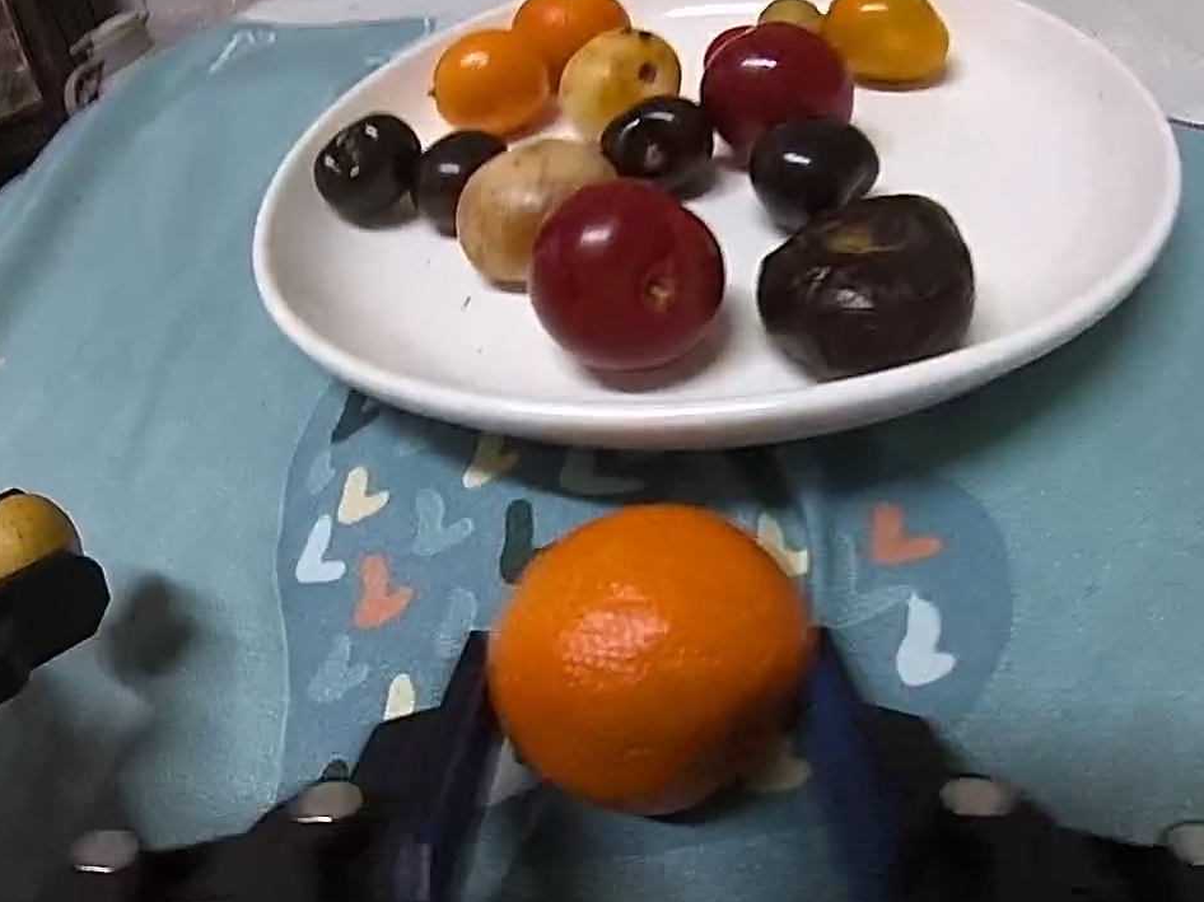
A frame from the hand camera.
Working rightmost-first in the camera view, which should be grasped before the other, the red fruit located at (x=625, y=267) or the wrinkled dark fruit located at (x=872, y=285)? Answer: the wrinkled dark fruit
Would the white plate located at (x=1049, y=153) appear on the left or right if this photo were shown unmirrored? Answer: right
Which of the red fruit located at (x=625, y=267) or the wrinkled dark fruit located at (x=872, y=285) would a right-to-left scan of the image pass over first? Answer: the wrinkled dark fruit
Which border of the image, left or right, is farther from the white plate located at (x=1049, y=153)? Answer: left
